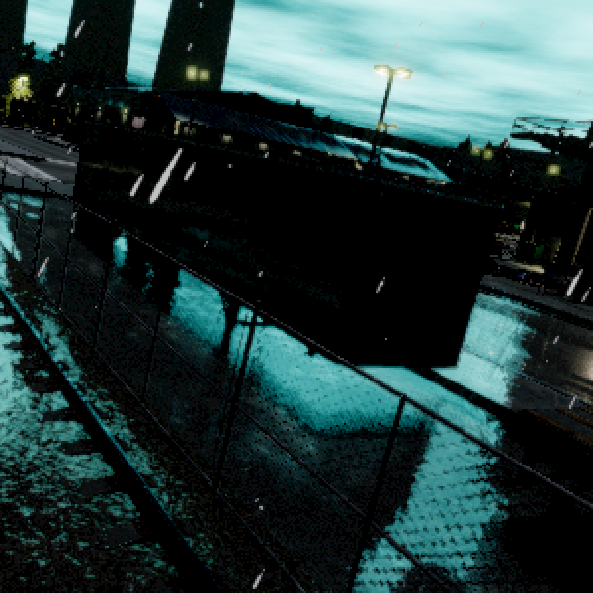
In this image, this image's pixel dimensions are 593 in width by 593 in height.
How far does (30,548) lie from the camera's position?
5.01 metres

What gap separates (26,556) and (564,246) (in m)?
38.6

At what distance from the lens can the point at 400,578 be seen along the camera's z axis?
674 centimetres

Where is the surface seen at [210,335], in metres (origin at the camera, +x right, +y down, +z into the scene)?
(-1.97, 0.82, 13.68)

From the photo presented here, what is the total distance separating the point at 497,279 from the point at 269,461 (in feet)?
93.1

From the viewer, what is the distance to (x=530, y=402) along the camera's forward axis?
42.7 ft

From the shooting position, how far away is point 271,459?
852cm

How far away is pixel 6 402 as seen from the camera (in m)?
7.29

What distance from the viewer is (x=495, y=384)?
1365 centimetres

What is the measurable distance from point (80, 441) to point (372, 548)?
340 cm

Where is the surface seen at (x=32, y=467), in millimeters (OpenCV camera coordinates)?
(-2699, 1729, 6128)

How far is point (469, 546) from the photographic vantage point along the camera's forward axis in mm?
7994

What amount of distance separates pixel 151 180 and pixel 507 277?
24.9m

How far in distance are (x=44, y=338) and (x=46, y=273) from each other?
5.03m

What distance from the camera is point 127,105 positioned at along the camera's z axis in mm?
70533

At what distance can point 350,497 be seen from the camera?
27.4ft

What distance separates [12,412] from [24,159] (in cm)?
4330

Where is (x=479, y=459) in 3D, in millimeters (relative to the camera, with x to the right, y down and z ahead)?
(2796, 2580, 10746)
